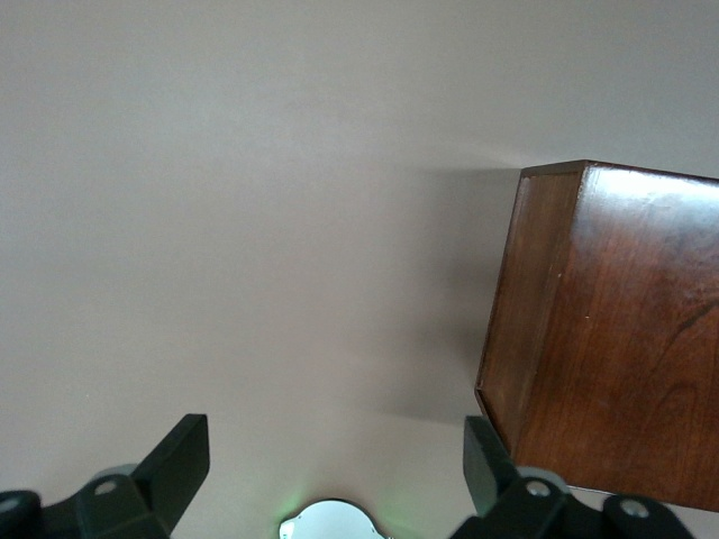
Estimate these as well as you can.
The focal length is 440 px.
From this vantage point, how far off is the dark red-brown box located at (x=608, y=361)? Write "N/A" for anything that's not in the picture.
44.4 centimetres

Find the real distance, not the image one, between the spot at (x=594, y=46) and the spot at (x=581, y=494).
68.4 centimetres

